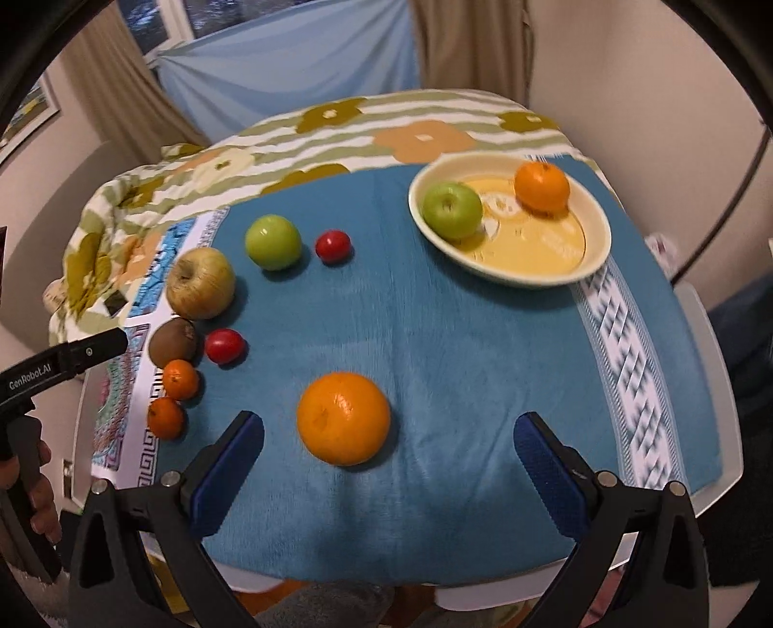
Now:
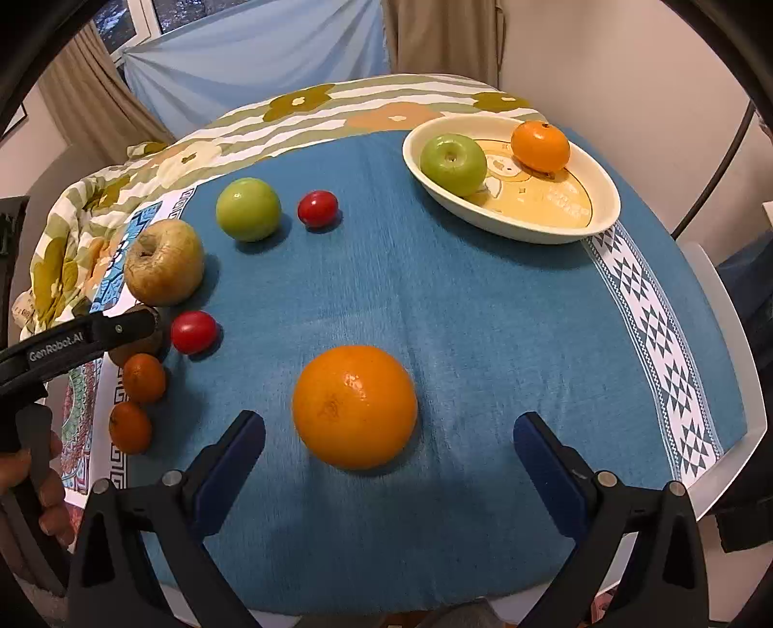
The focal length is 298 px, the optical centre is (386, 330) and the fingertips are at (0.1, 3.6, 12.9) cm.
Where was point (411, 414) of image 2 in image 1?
[384, 428]
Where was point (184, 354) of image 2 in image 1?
[215, 362]
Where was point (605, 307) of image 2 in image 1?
[579, 349]
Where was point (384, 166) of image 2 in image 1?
[395, 204]
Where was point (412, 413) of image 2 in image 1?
[385, 428]
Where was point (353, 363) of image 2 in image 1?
[343, 386]
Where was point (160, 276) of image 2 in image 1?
[197, 297]
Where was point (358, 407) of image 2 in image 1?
[342, 420]
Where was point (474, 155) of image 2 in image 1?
[468, 205]
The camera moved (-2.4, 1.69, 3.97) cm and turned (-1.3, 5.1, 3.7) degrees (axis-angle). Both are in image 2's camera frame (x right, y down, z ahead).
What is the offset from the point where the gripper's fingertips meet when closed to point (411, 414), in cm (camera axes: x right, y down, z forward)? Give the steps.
In image 1: (384, 428)
Lens distortion: small
With the camera's turn undone = (384, 428) rotated by (1.3, -5.1, -3.7) degrees = (364, 422)
Parallax in x = 364 - 411 = -47 px
Pixels from centre = 364 - 386 = -22 px
Depth = (focal length · move right - pixels from centre · move ahead) / parallax = (298 · (-2.4) - (-22) · 3.97) / (-47) = (-715.2 - (-87.34)) / (-47) = -627.86 / (-47) = 13.4 cm
Right of the camera = (x - centre x) · depth / focal length = (411 - 386) · 13.4 / 298 = 1.1 cm
Down from the camera = (y - centre y) · depth / focal length = (414 - 330) · 13.4 / 298 = 3.8 cm
Offset = (right, down, depth) - fingertips = (1.1, 3.8, 13.4) - (0.1, 3.6, 12.9) = (1.0, 0.2, 0.5) cm
Would closing now pinch that exact spot? yes
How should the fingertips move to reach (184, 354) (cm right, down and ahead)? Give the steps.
In image 1: (215, 362)
Lens distortion: too large to triangulate
Depth by eye ≈ 17.1 cm
Right of the camera ≈ -14.0 cm
Down from the camera ≈ 1.6 cm
Offset = (right, down, depth) - fingertips = (-14.0, 1.6, 17.1) - (0.1, 3.6, 12.9) = (-14.1, -2.0, 4.2) cm
Would closing now pinch that exact spot? no
